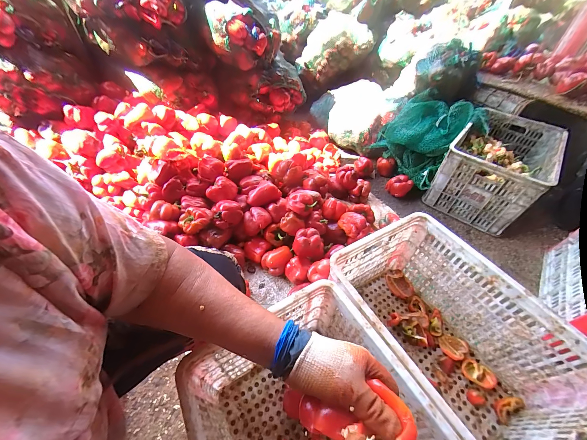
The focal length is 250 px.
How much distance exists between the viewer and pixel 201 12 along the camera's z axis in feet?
3.568

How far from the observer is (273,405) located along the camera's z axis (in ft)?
2.064

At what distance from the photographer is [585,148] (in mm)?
1228

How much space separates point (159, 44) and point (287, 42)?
93.5 centimetres

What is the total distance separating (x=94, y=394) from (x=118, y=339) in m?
0.138

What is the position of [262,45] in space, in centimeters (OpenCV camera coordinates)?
(-14.2, -80.7, 114.6)

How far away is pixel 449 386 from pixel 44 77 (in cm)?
166.2

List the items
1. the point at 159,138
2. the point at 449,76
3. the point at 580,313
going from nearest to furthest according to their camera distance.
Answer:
the point at 580,313 → the point at 159,138 → the point at 449,76

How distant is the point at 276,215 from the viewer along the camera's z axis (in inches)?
35.68

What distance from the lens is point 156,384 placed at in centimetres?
66.5

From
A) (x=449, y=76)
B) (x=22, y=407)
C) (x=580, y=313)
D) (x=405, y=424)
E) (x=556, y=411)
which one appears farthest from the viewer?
(x=449, y=76)

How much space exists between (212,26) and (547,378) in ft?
5.322

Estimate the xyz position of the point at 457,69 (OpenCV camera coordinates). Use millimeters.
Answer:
(794, -729, 1196)

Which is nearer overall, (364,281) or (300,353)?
(300,353)

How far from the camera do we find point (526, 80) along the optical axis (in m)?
1.288

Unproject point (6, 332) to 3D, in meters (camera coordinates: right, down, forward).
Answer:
(-0.181, 0.071, 0.156)

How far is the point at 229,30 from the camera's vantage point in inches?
41.44

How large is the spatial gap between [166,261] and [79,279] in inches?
3.70

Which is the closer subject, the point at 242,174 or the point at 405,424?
the point at 405,424

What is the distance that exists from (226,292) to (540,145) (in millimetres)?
1538

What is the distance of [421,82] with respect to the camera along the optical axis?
126.4 centimetres

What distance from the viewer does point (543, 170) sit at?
974 millimetres

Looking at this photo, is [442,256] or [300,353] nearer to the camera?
[300,353]
